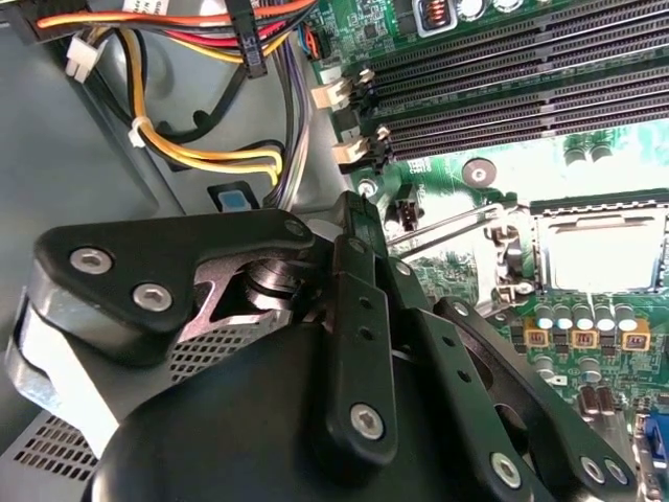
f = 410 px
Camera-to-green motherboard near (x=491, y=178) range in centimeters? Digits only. 15
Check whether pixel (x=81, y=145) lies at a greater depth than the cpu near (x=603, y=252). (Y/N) Y
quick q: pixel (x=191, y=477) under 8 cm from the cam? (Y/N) Y
